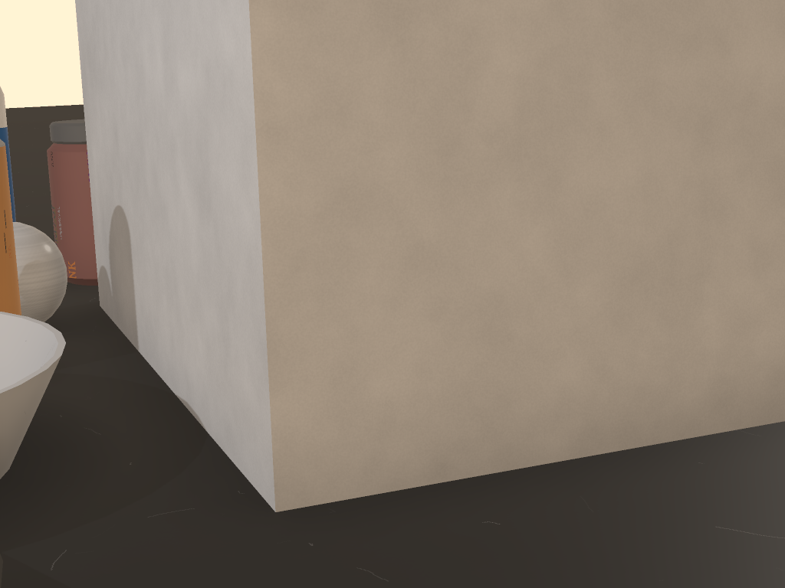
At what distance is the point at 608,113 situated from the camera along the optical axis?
1.405ft

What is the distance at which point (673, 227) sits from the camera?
0.448 metres

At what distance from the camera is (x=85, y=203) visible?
82.2 cm

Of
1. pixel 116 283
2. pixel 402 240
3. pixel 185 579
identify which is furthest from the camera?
pixel 116 283

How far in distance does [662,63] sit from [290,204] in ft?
0.504

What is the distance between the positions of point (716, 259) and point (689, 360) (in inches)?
1.64

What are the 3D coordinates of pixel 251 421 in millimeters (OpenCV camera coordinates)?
(-51, 47, 422)

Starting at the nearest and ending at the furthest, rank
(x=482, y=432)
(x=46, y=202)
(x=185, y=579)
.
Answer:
(x=185, y=579)
(x=482, y=432)
(x=46, y=202)

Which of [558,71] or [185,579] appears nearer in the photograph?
[185,579]

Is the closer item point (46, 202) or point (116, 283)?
point (116, 283)

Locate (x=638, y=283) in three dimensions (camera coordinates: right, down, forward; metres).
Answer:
(0.095, -0.004, 0.447)

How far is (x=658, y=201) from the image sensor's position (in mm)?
443

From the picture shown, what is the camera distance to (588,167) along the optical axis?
1.407 feet

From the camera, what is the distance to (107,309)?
73.5cm

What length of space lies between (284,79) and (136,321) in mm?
293

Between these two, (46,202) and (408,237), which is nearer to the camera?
(408,237)

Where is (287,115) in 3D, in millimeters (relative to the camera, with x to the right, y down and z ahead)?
(-35, -59, 381)

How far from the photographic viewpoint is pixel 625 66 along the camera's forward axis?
1.403 feet

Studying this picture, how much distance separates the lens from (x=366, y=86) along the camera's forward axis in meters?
0.390

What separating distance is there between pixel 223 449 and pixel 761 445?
0.215 meters

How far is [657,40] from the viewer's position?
1.414ft

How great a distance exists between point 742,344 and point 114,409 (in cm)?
27.9
